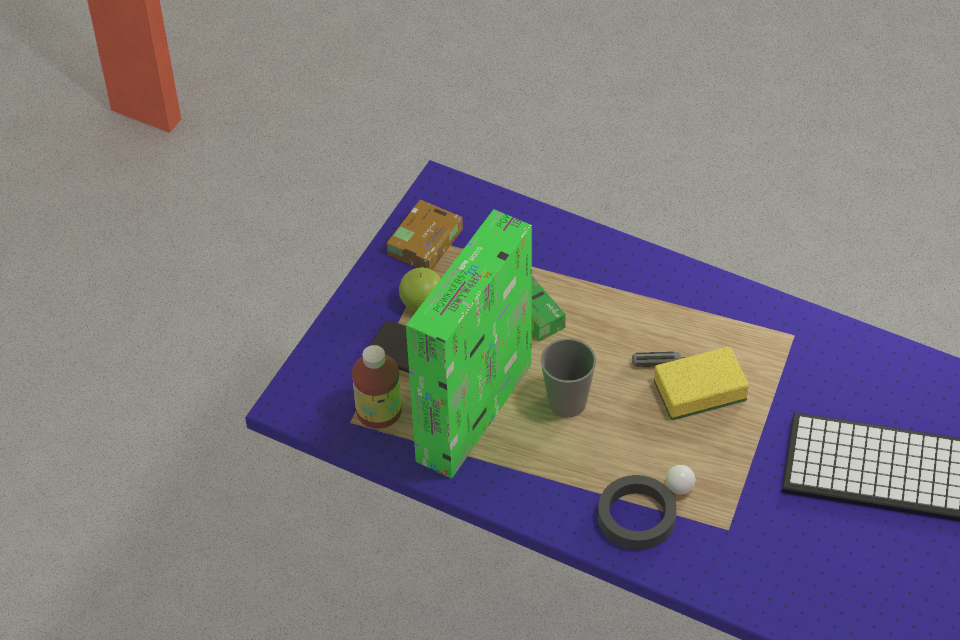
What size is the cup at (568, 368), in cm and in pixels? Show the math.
Actual size ≈ 11.1 cm
Edges: (568, 338), (568, 417)
Apparent size = 417 − 338 = 79 px
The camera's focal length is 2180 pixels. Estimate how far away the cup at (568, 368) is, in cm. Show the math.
Depth = focal length × actual size ÷ apparent size = 2180 × 11.1 ÷ 79 = 306.3 cm
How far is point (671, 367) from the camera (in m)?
3.04
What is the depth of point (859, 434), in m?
2.98
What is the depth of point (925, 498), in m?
2.92
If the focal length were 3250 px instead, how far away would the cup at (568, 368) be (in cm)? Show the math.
Depth = focal length × actual size ÷ apparent size = 3250 × 11.1 ÷ 79 = 456.6 cm
